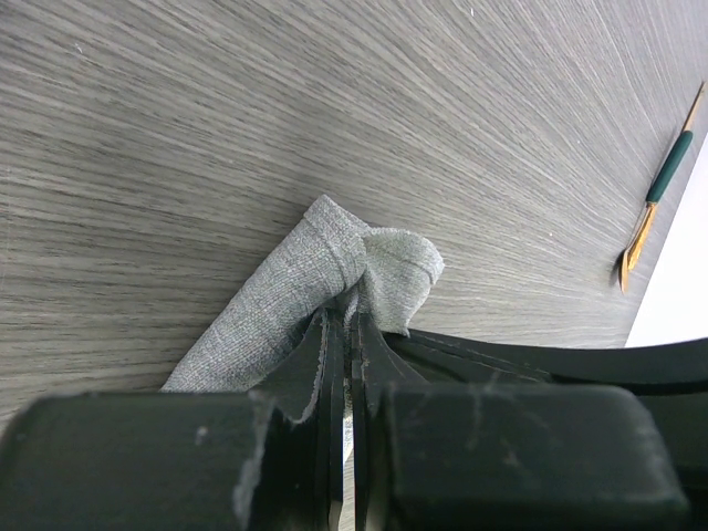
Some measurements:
pixel (673, 35) distance from lens: 36.4 centimeters
farthest of pixel (225, 339) and pixel (649, 145): pixel (649, 145)
depth at pixel (382, 24): 14.7 centimeters
